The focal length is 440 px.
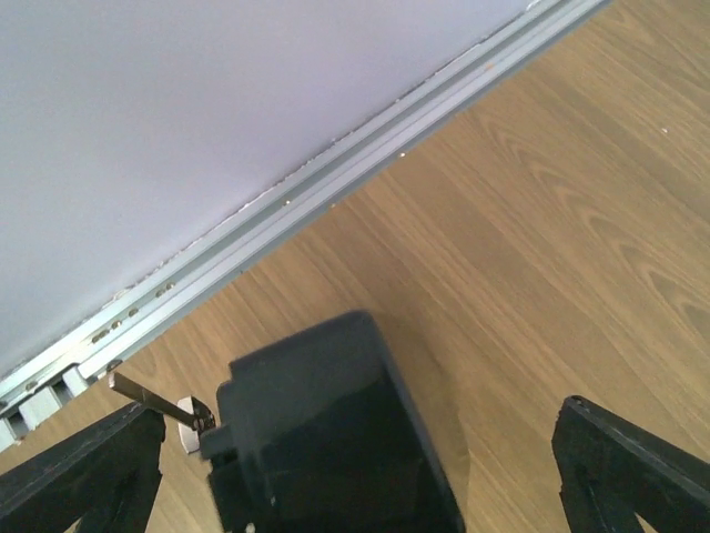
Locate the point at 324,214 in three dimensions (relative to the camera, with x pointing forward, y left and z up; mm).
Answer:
(291, 19, 38)

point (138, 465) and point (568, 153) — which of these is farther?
point (568, 153)

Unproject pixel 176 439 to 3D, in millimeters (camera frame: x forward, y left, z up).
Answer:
(245, 100, -95)

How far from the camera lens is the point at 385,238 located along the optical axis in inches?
11.29

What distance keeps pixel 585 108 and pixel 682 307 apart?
15.7 centimetres

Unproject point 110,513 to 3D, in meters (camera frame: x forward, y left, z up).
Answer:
(0.080, 0.045, -0.045)

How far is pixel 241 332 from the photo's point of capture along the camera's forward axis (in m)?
0.265

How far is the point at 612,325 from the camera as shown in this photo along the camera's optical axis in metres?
0.270

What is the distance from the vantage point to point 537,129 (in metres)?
0.316

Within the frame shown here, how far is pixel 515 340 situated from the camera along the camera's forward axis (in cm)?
26.6

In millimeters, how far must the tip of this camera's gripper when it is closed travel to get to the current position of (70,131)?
171

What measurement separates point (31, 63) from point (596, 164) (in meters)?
0.326

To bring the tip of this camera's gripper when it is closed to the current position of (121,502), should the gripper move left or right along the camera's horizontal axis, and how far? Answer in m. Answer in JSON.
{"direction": "left", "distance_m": 0.045}

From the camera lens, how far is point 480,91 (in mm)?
329

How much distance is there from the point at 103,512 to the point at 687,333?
31.7 centimetres

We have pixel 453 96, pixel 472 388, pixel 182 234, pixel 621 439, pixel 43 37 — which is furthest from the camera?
pixel 453 96

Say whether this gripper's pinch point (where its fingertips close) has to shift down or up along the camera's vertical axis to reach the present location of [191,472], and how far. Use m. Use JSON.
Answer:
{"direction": "down", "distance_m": 0.077}

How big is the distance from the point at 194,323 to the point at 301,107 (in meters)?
0.148

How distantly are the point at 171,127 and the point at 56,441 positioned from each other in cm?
18.8

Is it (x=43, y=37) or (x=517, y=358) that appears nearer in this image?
(x=43, y=37)

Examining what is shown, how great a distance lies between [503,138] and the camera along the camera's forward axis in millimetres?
313

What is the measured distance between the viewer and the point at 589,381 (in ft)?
0.849

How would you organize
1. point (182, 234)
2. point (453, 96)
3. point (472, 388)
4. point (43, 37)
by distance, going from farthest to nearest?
point (453, 96) > point (182, 234) > point (472, 388) > point (43, 37)

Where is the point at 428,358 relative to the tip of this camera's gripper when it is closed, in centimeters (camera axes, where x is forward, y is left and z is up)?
(16.7, -4.5, -1.8)

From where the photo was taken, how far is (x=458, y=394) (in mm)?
255

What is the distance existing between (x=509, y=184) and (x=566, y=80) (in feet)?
0.351

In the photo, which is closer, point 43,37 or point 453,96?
point 43,37
